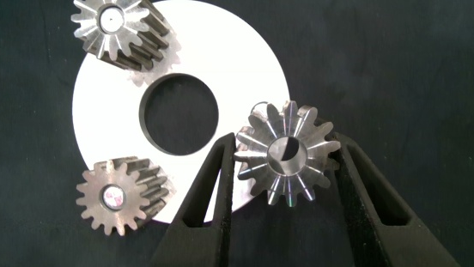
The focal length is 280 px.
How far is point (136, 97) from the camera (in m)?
0.176
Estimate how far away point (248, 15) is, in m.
0.171
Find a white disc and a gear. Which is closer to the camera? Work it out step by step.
White disc: pixel (217, 51), depth ≈ 17.1 cm
Gear: pixel (296, 155), depth ≈ 11.1 cm
Comparison: 11.1 < 17.1
Closer to the camera: gear
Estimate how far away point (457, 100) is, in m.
0.168
